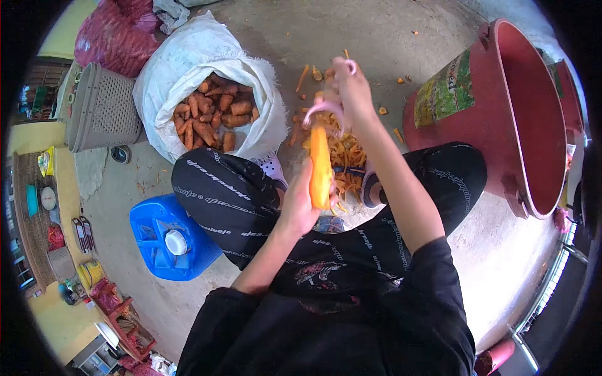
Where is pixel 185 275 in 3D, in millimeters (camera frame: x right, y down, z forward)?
(-338, 254, 444)

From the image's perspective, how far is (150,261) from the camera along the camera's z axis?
47.2 centimetres

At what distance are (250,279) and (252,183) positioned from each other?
0.193m

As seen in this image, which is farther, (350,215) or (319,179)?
(350,215)

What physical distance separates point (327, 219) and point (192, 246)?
0.466 meters

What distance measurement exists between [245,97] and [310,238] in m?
0.564

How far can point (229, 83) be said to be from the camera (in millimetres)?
611

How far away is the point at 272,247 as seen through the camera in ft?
0.989

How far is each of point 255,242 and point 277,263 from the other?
0.056 m

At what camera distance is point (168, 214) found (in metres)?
0.426

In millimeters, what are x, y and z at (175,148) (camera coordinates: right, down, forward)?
(-452, -143, 570)

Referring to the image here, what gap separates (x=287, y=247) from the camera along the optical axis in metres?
0.320

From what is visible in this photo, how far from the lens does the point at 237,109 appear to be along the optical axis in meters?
0.629

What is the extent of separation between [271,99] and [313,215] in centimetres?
42.3

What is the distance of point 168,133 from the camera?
0.556 m

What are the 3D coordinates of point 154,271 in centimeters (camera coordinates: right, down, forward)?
(-50.3, 28.3, 46.8)

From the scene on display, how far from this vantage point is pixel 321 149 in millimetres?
289

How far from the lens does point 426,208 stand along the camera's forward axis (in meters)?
0.238

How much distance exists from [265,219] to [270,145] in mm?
340
